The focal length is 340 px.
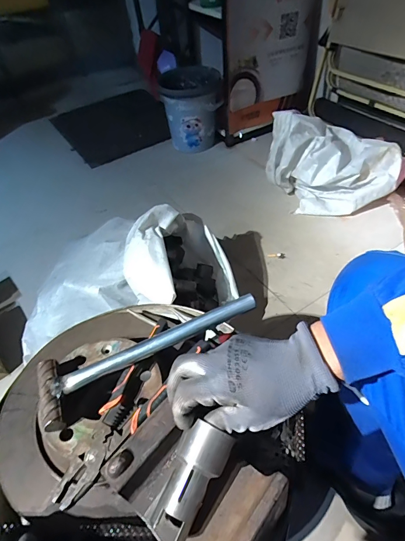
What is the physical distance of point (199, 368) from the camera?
1.019 ft

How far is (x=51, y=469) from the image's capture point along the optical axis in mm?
388

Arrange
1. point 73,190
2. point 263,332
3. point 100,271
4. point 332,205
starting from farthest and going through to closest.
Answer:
point 73,190
point 332,205
point 263,332
point 100,271

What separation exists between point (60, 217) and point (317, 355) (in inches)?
42.83

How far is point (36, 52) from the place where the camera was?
1803mm

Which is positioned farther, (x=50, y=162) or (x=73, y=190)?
(x=50, y=162)

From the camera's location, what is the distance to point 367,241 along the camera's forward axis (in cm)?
105.8

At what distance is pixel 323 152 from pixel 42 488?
3.457 feet

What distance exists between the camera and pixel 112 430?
0.37 meters

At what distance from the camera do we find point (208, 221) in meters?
1.21

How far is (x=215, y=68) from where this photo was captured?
4.625 ft

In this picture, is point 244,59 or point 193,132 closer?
point 244,59

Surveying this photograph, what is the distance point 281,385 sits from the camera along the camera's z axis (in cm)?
29.2

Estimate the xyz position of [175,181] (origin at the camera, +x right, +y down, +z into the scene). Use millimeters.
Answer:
(-102, -335, 1280)

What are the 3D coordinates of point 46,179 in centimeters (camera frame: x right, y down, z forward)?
(-62.8, -36.9, 137.4)

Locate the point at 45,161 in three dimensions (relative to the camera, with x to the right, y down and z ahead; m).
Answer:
(-0.659, -0.458, 1.431)

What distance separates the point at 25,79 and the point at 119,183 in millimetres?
1084

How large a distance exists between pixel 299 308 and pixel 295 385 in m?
0.66

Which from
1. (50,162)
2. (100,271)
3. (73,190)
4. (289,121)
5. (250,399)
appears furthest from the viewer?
(50,162)

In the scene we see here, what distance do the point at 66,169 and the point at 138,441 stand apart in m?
1.31

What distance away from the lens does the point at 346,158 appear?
107.1cm

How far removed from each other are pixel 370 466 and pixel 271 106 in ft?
4.52
